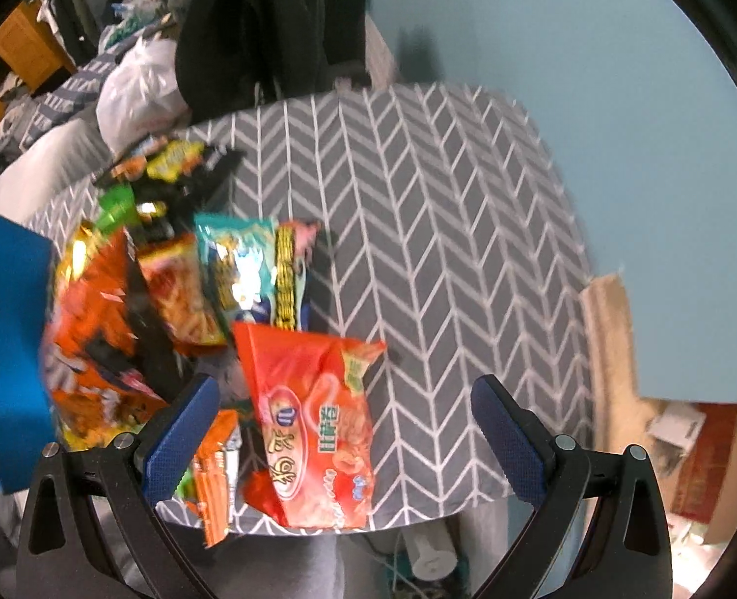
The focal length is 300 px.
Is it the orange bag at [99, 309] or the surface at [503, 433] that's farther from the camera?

the orange bag at [99, 309]

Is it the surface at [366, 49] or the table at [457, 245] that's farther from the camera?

the surface at [366, 49]

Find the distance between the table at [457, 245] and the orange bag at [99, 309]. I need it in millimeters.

The distance is about 237 millimeters.

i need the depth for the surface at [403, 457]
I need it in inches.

7.7 inches or so.

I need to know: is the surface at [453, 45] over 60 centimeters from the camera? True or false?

false

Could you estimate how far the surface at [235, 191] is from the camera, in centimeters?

About 23.2 centimeters.

